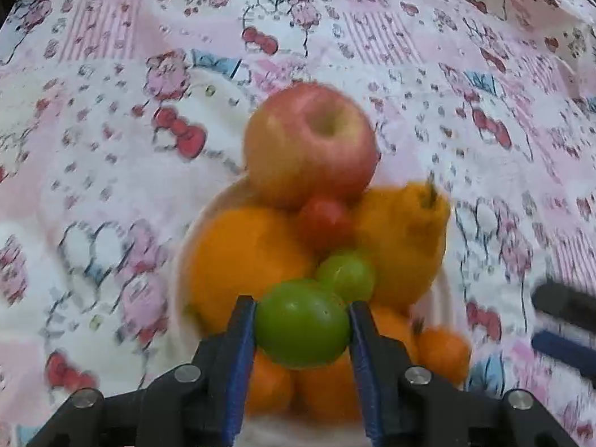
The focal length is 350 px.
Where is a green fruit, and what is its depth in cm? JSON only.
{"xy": [300, 321], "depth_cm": 10.7}
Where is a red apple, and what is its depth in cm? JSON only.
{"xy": [309, 142], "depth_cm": 18.0}
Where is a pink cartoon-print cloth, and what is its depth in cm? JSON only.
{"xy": [127, 73], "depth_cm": 27.5}
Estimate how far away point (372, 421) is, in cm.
6.9
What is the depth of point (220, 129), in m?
0.275
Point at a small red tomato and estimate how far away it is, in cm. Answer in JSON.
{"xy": [325, 221], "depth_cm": 17.2}
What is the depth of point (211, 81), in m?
0.290
